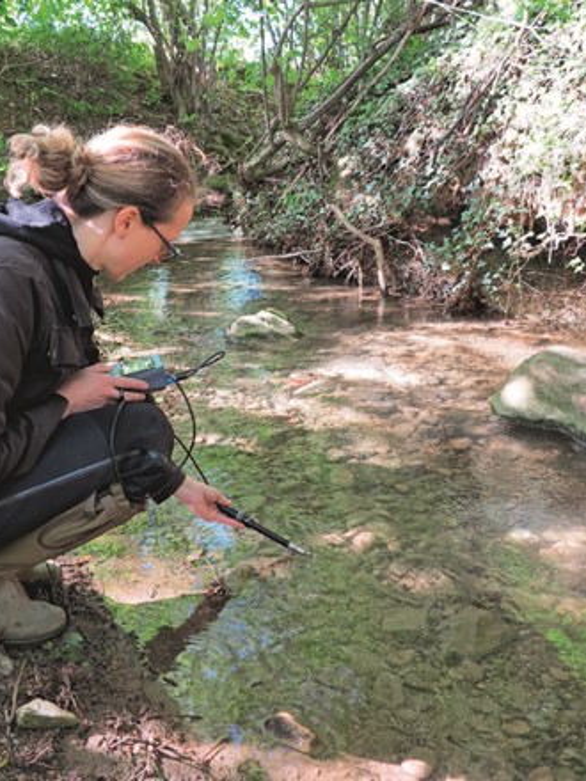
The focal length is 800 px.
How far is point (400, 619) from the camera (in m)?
2.270
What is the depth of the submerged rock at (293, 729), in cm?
183.5
